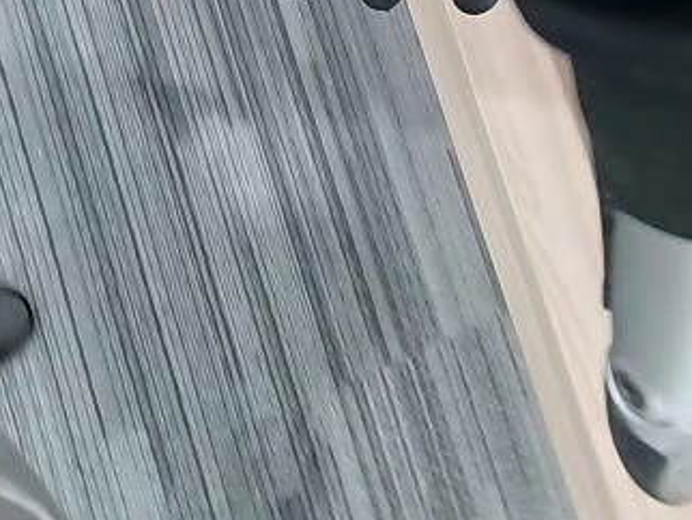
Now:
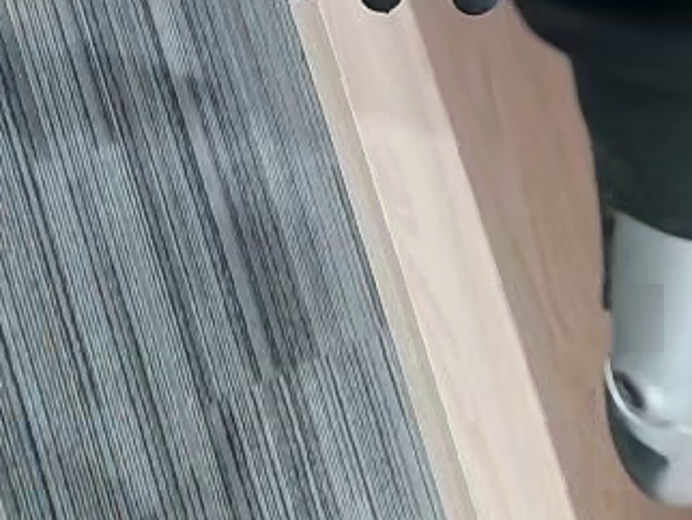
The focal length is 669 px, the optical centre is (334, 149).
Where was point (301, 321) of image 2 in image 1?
[425, 303]
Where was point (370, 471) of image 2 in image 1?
[498, 458]
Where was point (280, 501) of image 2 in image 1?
[414, 485]
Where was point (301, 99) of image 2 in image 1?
[420, 84]
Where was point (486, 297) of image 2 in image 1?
hidden
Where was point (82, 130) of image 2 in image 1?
[217, 110]
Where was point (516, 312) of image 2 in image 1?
hidden
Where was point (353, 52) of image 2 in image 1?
[470, 31]
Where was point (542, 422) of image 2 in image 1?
hidden
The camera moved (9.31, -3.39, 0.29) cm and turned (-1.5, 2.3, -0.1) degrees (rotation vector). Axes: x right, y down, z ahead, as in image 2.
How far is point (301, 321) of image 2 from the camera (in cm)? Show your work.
Same point in image 1: (425, 303)
Lens distortion: small
With the camera's turn undone = (425, 303) rotated by (1.5, -2.3, 0.1) degrees = (397, 284)
Parallax in x = 397 - 301 = 96 px
Pixels from centre = 397 - 334 = 63 px
Depth = (focal length · move right - pixels from centre · move ahead) / parallax = (669 · 9.31 - 63 · 0.29) / 96 = (6228.39 - 18.27) / 96 = 6210.12 / 96 = 64.7 cm
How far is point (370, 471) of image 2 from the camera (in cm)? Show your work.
Same point in image 1: (498, 458)
Lens distortion: small
With the camera's turn undone = (498, 458) rotated by (1.5, -2.3, 0.1) degrees = (468, 435)
Parallax in x = 468 - 370 = 98 px
Pixels from centre = 468 - 334 = 134 px
Depth = (focal length · move right - pixels from centre · move ahead) / parallax = (669 · 9.31 - 134 · 0.29) / 98 = (6228.39 - 38.86) / 98 = 6189.53 / 98 = 63.2 cm
